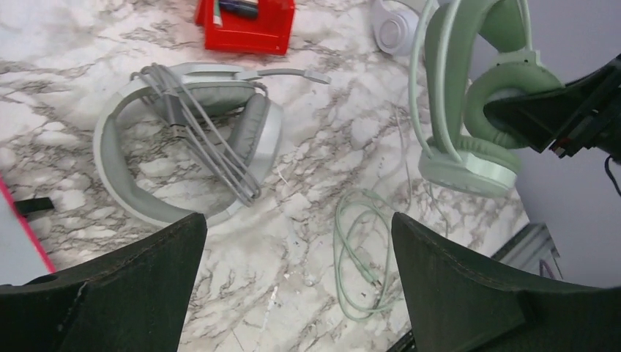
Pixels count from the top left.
1. To place the grey headset near [188, 91] at the mint-green headset near [471, 164], which direction across the image would it travel, left or right?
Right.
2. Does moving the gripper forward 0.08 metres result in the fingertips stopping short of the mint-green headset near [471, 164]?
Yes.
3. Which way in the image, up or down, should the robot move the mint-green headset near [471, 164] to put it at the grey headset near [188, 91]?
Up.
